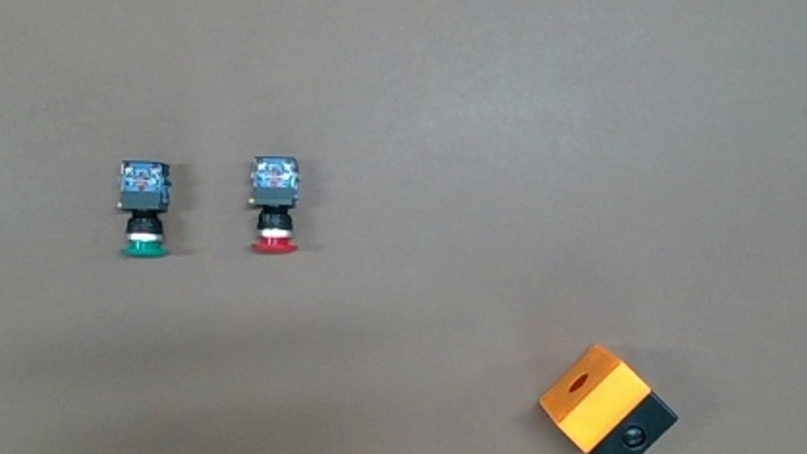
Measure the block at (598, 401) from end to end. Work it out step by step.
Real span ≈ 9.0 cm
Edge pixels: (567, 370), (645, 448)
Apparent span = sqrt((645 - 567)^2 + (448 - 370)^2) = 110 px
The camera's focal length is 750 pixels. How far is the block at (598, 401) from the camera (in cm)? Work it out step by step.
Distance from the camera = focal length * real span / apparent span = 750 * 9.0 / 110 = 61.4 cm
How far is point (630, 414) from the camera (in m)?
0.582
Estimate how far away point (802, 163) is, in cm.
63.8
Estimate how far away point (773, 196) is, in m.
0.642
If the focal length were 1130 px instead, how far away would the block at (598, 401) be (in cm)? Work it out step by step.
Distance from the camera = focal length * real span / apparent span = 1130 * 9.0 / 110 = 92.5 cm
